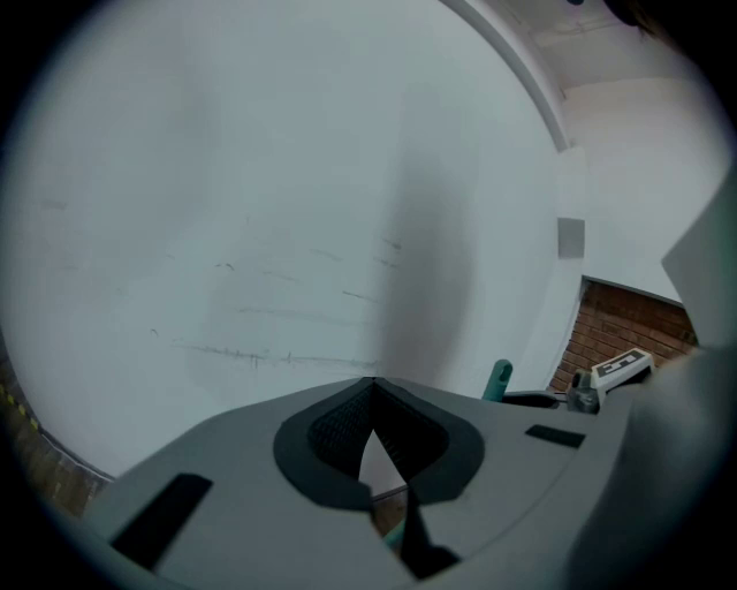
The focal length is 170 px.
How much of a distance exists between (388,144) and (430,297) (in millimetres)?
266

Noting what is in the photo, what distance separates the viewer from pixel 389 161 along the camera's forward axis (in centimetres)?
22.1

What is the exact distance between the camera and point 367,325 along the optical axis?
273 mm

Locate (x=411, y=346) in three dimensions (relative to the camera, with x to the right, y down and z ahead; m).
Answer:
(0.082, 0.102, 0.323)

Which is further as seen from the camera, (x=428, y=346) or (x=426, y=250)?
(x=428, y=346)

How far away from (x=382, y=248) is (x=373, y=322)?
11.6 centimetres

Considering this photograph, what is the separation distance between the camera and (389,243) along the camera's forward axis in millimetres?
255

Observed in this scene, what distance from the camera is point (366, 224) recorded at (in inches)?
9.20

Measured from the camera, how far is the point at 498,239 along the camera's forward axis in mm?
366

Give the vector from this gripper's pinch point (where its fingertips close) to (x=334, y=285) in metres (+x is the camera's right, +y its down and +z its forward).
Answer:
(-0.056, -0.065, 0.126)

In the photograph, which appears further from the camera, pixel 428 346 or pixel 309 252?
pixel 428 346

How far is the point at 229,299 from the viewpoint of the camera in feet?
0.60

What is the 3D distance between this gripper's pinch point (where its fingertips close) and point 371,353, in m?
0.18

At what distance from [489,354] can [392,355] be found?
0.41m

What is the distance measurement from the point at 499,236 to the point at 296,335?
1.616 feet

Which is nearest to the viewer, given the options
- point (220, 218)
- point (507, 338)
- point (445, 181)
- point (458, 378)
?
point (220, 218)

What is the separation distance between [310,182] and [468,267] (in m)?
0.33

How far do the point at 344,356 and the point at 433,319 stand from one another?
185mm

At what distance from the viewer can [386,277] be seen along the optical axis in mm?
266

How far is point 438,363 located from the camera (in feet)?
1.23

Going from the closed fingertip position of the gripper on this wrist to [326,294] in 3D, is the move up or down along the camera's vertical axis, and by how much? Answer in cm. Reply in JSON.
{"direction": "up", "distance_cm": 5.2}

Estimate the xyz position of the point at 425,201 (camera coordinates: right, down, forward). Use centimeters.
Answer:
(9.3, -15.3, 26.1)

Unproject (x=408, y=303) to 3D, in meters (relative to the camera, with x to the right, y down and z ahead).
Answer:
(0.067, 0.018, 0.296)

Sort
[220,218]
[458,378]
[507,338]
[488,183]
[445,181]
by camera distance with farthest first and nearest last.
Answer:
[507,338] → [458,378] → [488,183] → [445,181] → [220,218]

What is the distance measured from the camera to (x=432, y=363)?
0.36 m

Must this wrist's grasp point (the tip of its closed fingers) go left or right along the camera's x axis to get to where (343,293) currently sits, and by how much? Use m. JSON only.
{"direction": "left", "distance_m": 0.044}

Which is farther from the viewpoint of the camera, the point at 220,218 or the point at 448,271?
the point at 448,271
